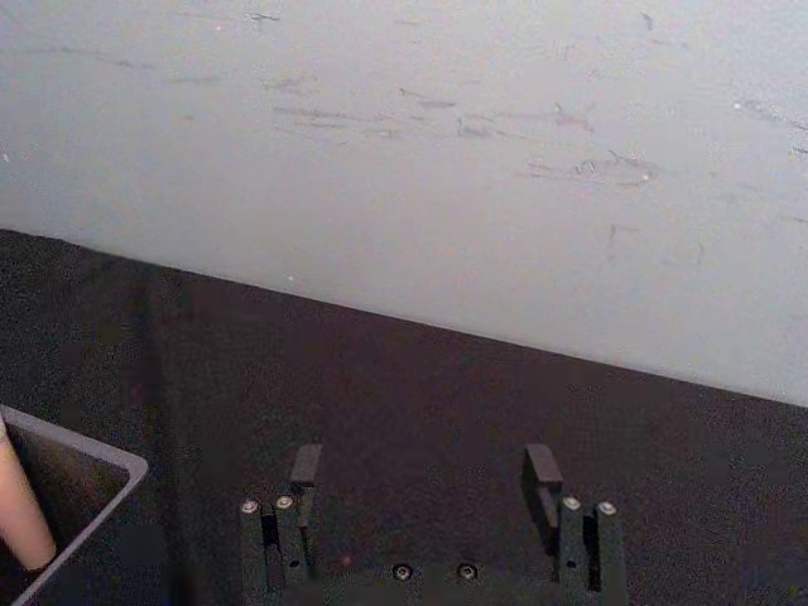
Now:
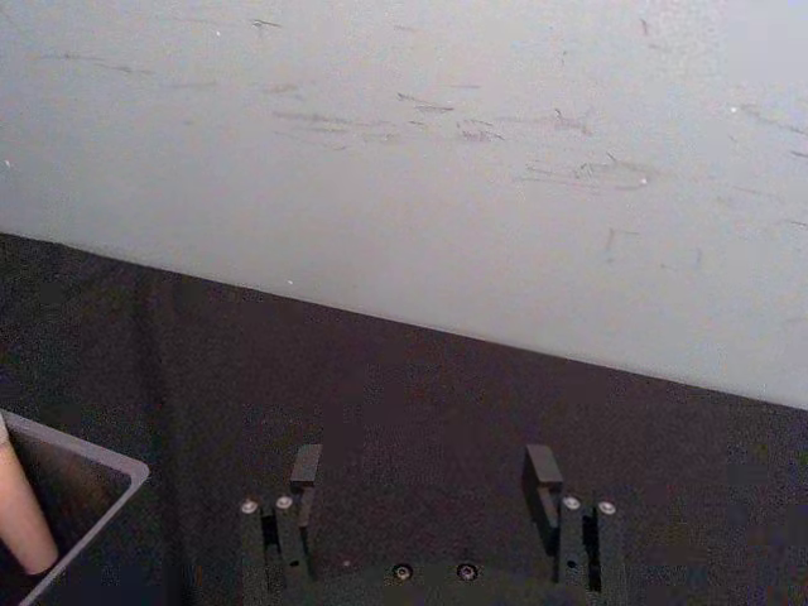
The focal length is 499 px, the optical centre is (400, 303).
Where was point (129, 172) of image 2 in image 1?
[128, 167]
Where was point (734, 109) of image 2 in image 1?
[737, 105]
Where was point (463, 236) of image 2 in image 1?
[464, 233]
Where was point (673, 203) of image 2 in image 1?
[675, 200]
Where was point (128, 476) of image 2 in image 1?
[127, 472]
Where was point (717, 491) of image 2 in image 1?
[718, 489]
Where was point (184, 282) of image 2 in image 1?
[184, 278]
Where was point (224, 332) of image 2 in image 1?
[223, 328]
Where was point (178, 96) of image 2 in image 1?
[178, 91]
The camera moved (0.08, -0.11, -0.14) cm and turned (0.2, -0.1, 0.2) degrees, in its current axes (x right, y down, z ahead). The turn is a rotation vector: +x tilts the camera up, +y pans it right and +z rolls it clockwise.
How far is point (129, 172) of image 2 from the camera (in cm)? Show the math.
In image 1: (128, 167)
Lens distortion: small
With the camera's turn undone = (128, 167) rotated by (-0.2, 0.1, -0.2) degrees = (129, 170)
Shift in y = 170 - 172 = -2 px, too small to triangulate
Estimated depth ~ 43.8 cm
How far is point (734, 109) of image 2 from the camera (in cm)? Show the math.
In image 1: (737, 105)
Lens distortion: small
With the camera's turn undone = (737, 105) rotated by (-0.2, 0.1, -0.2) degrees = (737, 106)
Shift in x = 737 - 734 = 3 px, too small to triangulate
Estimated depth ~ 30.3 cm
